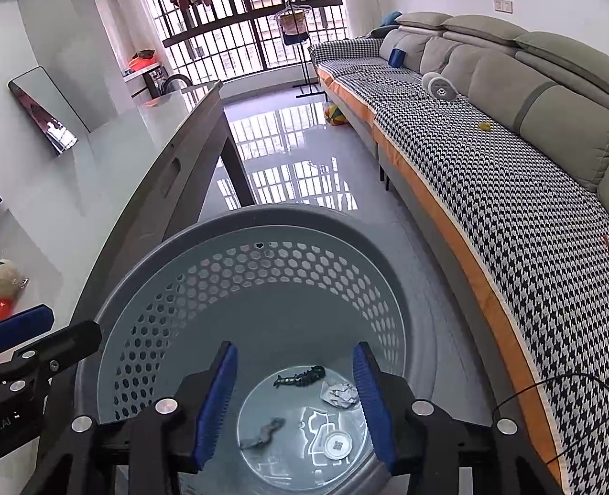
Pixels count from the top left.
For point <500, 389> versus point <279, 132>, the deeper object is point <279, 132>.
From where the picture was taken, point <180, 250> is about 26.5 centimetres away.
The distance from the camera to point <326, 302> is 28.9 centimetres.
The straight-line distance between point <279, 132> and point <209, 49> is 210.0 centimetres.
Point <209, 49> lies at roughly 304.9 centimetres from the camera.
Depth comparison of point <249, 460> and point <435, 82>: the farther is point <435, 82>.
